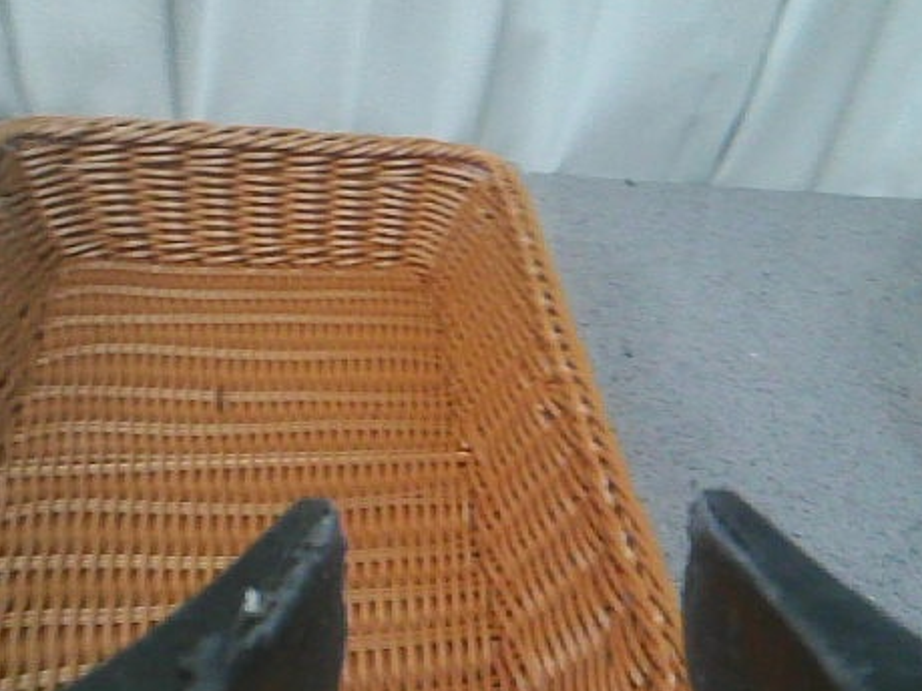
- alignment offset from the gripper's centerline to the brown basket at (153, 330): 14.6 centimeters to the left, 7.4 centimeters down
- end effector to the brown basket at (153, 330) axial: 29.4 centimeters
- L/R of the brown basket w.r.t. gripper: left
